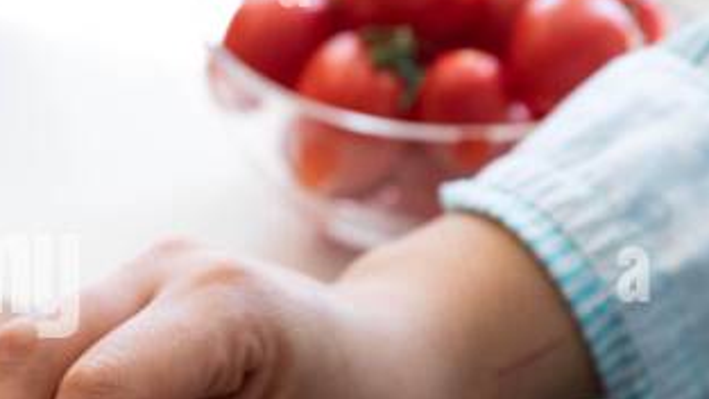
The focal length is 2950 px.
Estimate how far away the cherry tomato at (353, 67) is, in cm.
116.7
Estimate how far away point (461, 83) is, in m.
1.165
